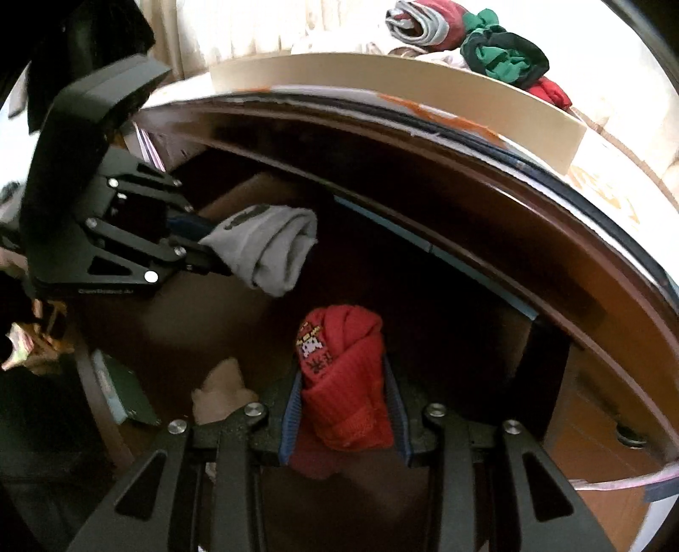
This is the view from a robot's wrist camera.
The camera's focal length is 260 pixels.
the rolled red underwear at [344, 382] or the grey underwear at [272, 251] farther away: The grey underwear.
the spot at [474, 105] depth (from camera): 10.0 cm.
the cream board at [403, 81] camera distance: 11.3 cm.
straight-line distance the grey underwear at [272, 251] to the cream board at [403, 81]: 13.6 cm.
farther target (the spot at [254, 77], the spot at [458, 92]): The spot at [254, 77].
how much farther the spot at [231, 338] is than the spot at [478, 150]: 11.0 cm.
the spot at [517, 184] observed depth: 9.4 cm.
